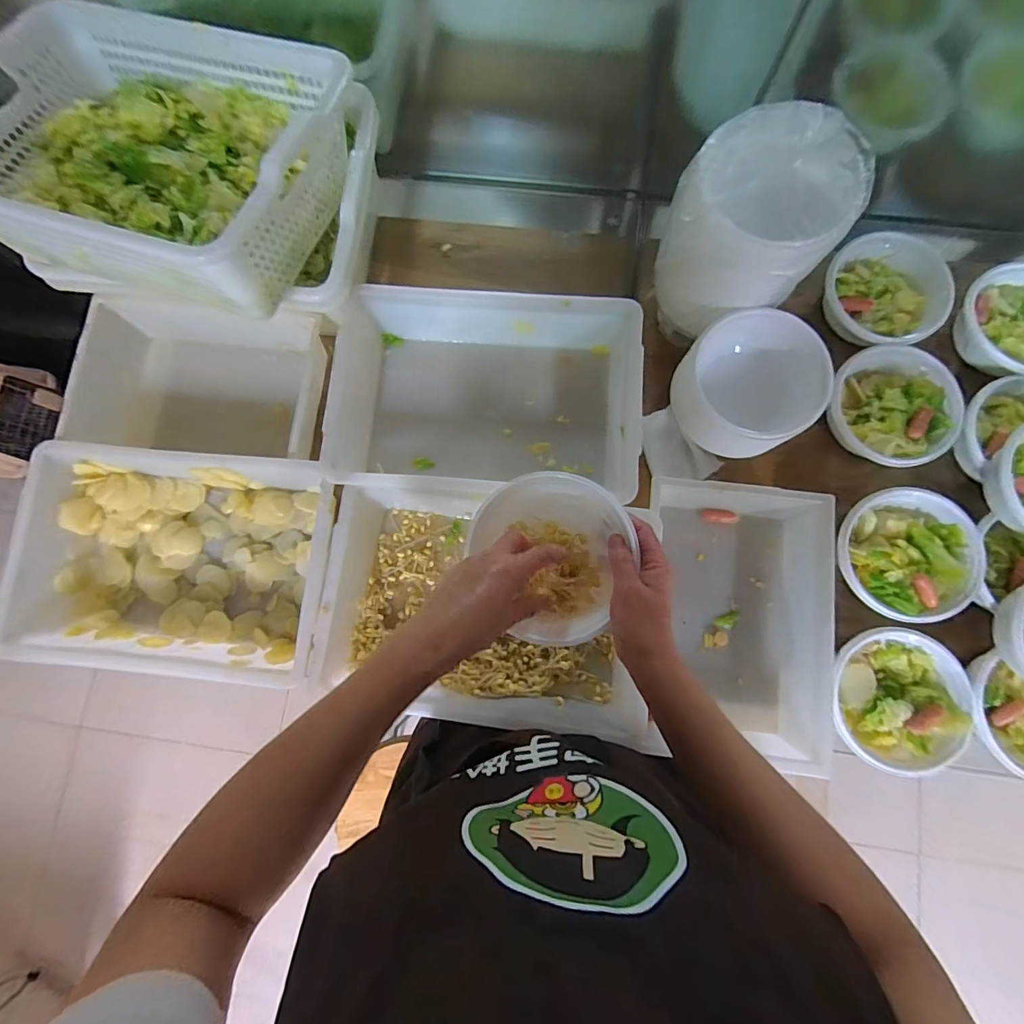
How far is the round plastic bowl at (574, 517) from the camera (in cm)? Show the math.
Edges: (552, 471), (552, 646)
True size ≈ 17.6 cm
Size in pixels = 646 − 471 = 175 px
Focal length ≈ 470 px
Depth = focal length × true size / size in pixels = 470 × 17.6 / 175 = 47.3 cm
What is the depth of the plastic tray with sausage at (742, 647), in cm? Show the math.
Edges: (782, 488), (782, 773)
True size ≈ 36.2 cm
Size in pixels = 773 − 488 = 285 px
Depth = focal length × true size / size in pixels = 470 × 36.2 / 285 = 59.7 cm
